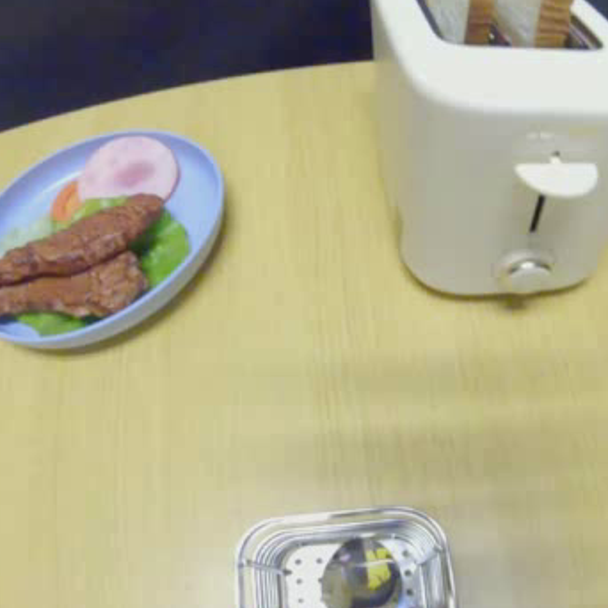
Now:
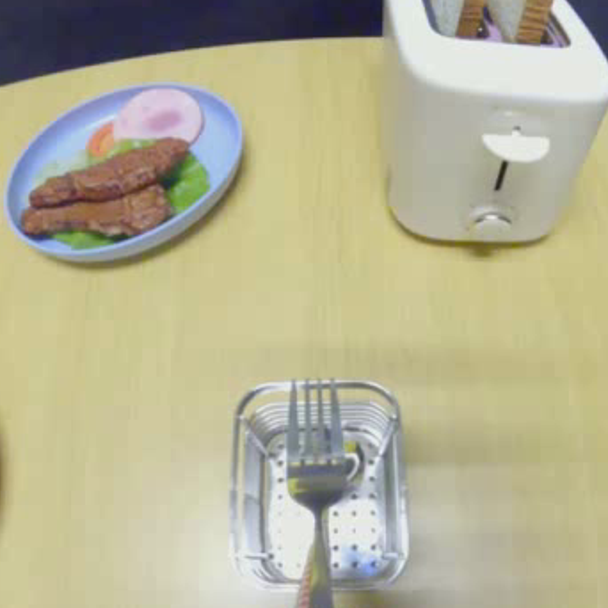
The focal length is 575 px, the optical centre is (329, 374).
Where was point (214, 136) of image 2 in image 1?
[191, 188]
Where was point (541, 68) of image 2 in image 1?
[572, 76]
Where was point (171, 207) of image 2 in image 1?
[146, 277]
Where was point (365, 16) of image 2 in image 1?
[349, 39]
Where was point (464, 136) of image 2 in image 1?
[491, 166]
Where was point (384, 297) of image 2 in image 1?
[406, 368]
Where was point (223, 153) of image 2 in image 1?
[203, 209]
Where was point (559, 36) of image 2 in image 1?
[585, 38]
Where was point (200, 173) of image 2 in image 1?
[178, 234]
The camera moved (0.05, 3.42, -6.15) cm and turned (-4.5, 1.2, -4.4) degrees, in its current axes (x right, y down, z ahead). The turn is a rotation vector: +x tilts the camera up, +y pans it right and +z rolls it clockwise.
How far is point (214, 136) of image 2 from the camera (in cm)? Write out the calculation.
In image 1: (191, 188)
Lens distortion: too large to triangulate
Depth: about 44.6 cm
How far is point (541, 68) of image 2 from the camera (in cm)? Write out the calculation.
In image 1: (572, 76)
Lens distortion: too large to triangulate
Depth: about 25.3 cm
